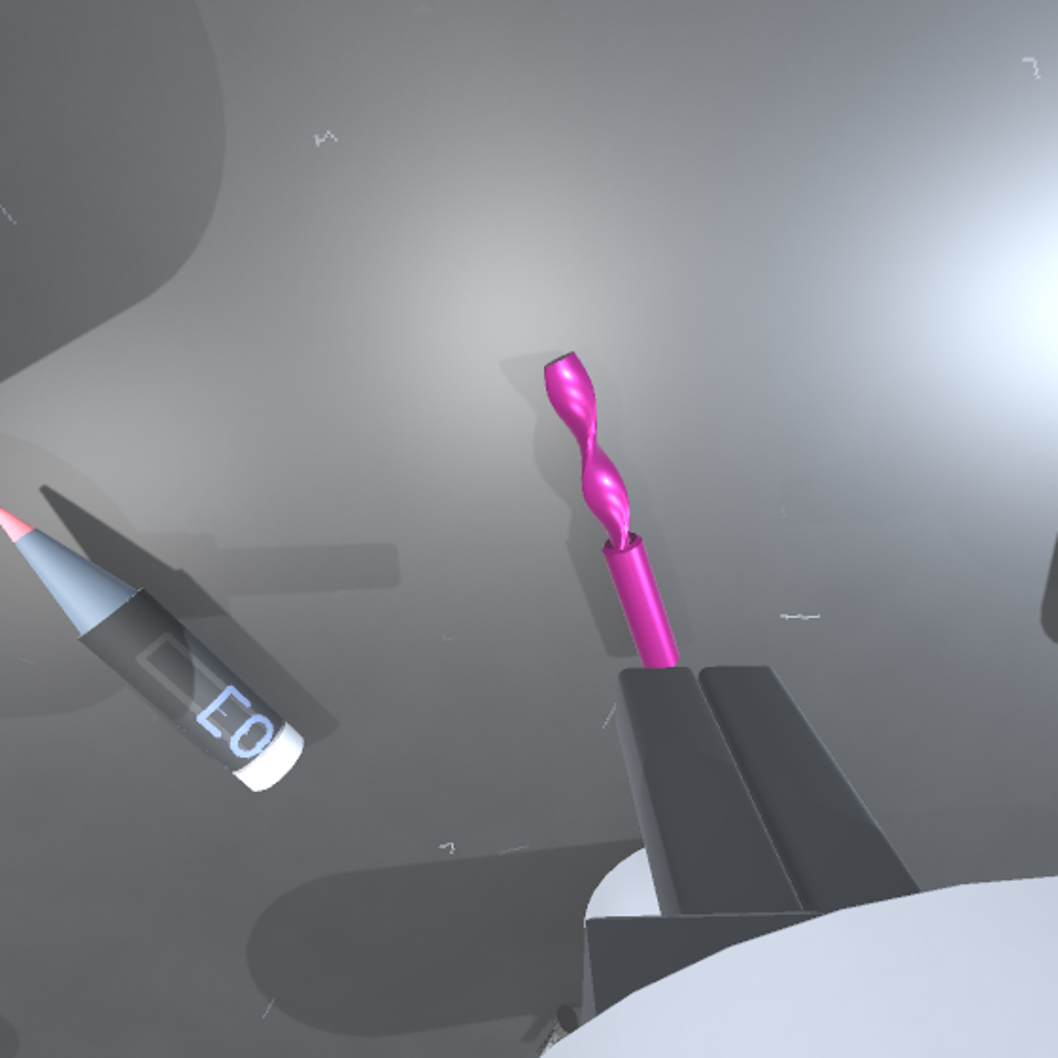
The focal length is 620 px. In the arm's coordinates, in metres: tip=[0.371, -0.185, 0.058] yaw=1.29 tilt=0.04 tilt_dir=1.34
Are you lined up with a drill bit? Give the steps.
Drill bit: pixel (613, 514)
Spot straight below the gripper: (631, 571)
Error right in the image ≈ -0.005 m
Error up in the image ≈ 0.014 m
Image right, in the arm's axes = (cos(yaw), sin(yaw)) = (cos(1.29), sin(1.29)) = (0.277, 0.961)
Image up, in the arm's axes = (-sin(yaw), cos(yaw)) = (-0.961, 0.277)
Move = error right × image right + error up × image up = -0.005 × (0.277, 0.961) + 0.014 × (-0.961, 0.277) = (-0.015, -0.001) m
New position = tip + move = (0.371, -0.185) + (-0.015, -0.001) = (0.356, -0.186) m
Length of the move = √((-0.015)² + (-0.001)²) = 0.015 m
Lined up (within 0.02 m)? 0.015 < 0.02, so yes
